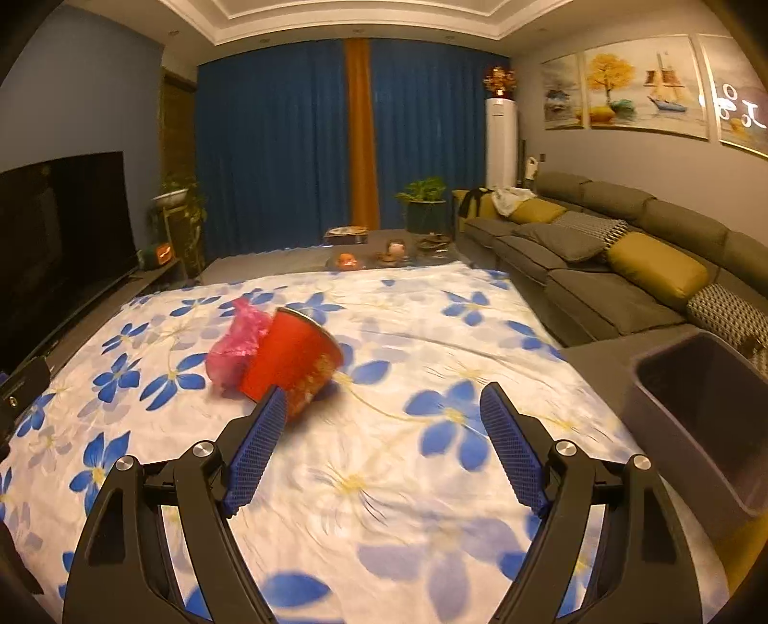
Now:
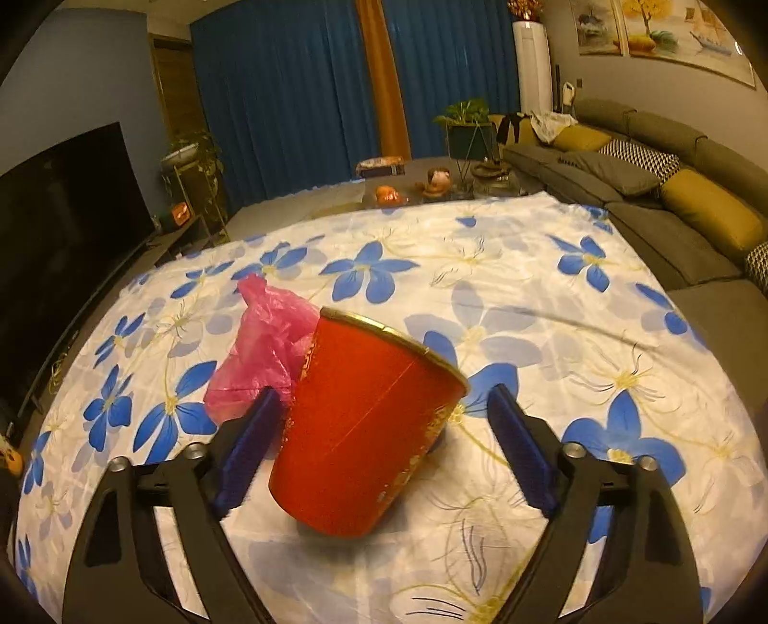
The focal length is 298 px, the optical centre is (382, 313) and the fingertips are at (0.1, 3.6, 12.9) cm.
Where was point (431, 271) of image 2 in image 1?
[352, 312]
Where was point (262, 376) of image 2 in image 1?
[243, 345]
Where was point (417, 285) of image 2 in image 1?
[341, 319]
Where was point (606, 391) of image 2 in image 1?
[450, 378]
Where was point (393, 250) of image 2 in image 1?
[331, 298]
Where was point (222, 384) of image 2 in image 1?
[218, 350]
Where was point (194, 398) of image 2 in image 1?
[190, 371]
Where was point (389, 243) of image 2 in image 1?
[329, 294]
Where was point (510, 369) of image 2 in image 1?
[386, 363]
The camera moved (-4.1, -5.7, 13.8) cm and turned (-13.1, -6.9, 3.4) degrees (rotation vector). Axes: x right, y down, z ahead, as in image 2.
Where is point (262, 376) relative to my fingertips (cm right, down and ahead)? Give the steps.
Same point in image 1: (243, 345)
Lens distortion: small
With the camera's turn undone = (243, 345) rotated by (13.1, 6.9, -3.4) degrees = (285, 283)
Shift in y = 283 − 376 = -93 px
Pixels from centre = 283 − 313 = -30 px
Depth = (focal length × move down − pixels from centre × move ahead) / shift = (298 × (-5.7) − (-30) × 13.8) / (-93) = (-1698.6 − (-414)) / (-93) = -1284.6 / (-93) = 13.8 cm
Right of the camera ≈ -6.0 cm
Down from the camera ≈ 3.1 cm
From the fingertips = (right, down, depth) − fingertips = (-6.0, 3.1, 13.8) − (0.1, 3.6, 12.9) = (-6.1, -0.5, 0.9) cm
Is that point where the fingertips would close? no
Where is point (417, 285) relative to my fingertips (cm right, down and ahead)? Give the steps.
Same point in image 1: (341, 319)
Lens distortion: small
With the camera's turn undone = (341, 319) rotated by (13.1, 6.9, -3.4) degrees = (375, 252)
Shift in x = 375 − 417 = -42 px
Pixels from centre = 375 − 382 = -7 px
Depth = (focal length × move right − pixels from centre × move ahead) / shift = (298 × (-4.1) − (-7) × 13.8) / (-42) = (-1221.8 − (-96.6)) / (-42) = -1125.2 / (-42) = 26.8 cm
Right of the camera = (x − centre x) × depth / focal length = (417 − 382) × 26.8 / 298 = 3.1 cm
Down from the camera = (y − centre y) × depth / focal length = (285 − 313) × 26.8 / 298 = -2.5 cm
From the fingertips = (right, down, depth) − fingertips = (3.1, -2.5, 26.8) − (0.1, 3.6, 12.9) = (3.0, -6.1, 13.9) cm
Is that point where the fingertips would close? no
